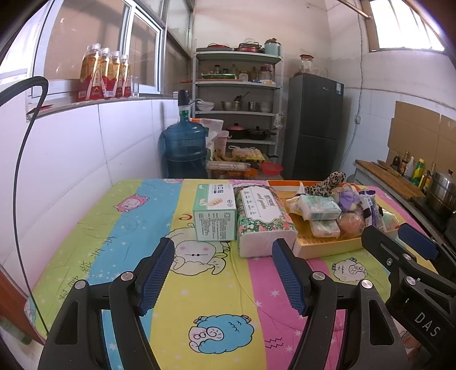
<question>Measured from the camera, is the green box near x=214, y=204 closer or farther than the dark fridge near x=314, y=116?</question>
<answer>Closer.</answer>
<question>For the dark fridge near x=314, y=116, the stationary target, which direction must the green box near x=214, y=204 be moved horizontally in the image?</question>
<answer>Right.</answer>
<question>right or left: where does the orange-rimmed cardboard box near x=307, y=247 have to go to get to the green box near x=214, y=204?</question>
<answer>Left.</answer>
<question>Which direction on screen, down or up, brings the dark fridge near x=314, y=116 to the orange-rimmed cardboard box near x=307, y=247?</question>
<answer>Down.</answer>
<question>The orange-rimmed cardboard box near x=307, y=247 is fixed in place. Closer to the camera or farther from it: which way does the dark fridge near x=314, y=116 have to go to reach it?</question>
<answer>Closer.</answer>
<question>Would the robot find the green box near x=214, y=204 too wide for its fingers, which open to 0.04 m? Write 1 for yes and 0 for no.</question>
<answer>1</answer>
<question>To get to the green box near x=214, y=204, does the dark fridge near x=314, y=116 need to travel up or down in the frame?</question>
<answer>Down.</answer>
